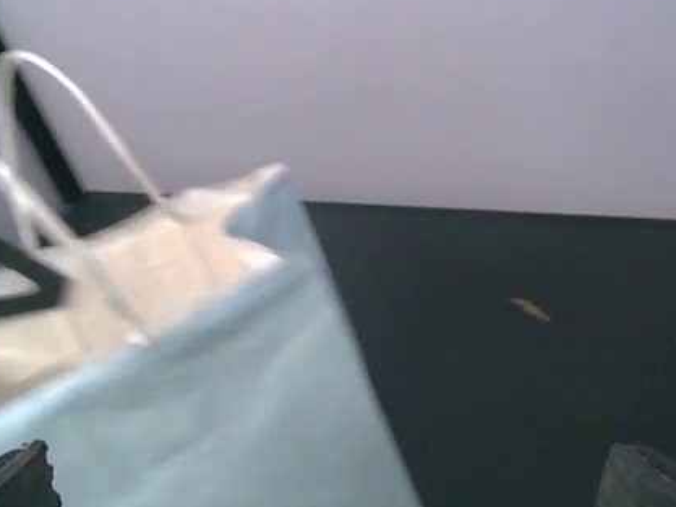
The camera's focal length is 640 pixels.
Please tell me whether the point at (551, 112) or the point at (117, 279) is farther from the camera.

point at (551, 112)

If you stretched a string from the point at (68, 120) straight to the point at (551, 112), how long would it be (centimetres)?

66.8

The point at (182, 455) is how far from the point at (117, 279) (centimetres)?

11.4

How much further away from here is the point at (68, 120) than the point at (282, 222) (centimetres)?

62.4

